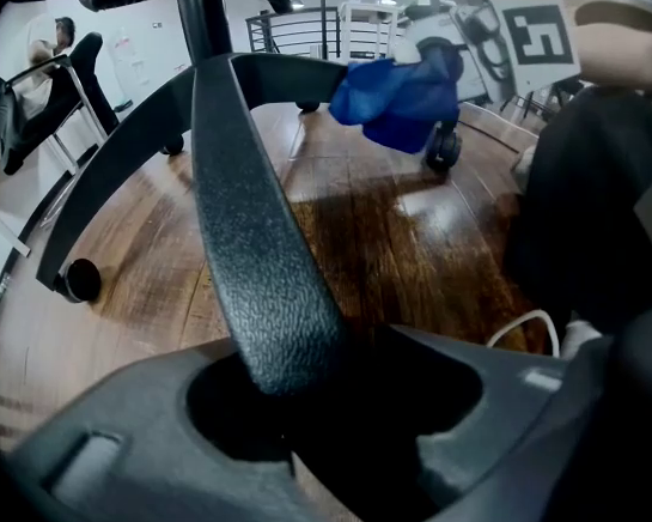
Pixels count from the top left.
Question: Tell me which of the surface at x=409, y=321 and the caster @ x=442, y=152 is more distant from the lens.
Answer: The caster @ x=442, y=152.

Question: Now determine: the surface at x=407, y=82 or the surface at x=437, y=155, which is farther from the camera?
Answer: The surface at x=437, y=155.

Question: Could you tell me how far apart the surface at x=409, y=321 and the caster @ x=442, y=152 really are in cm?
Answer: 27.2 cm.

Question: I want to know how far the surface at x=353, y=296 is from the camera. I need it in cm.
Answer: 16.0 cm.

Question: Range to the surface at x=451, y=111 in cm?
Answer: 10.6 cm.

